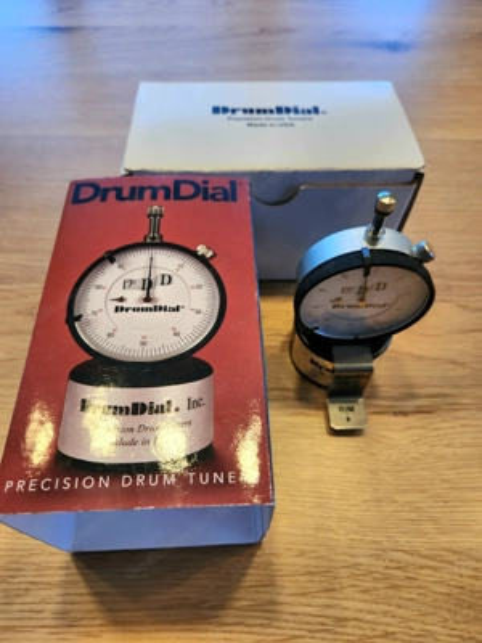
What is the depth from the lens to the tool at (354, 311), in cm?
18.5
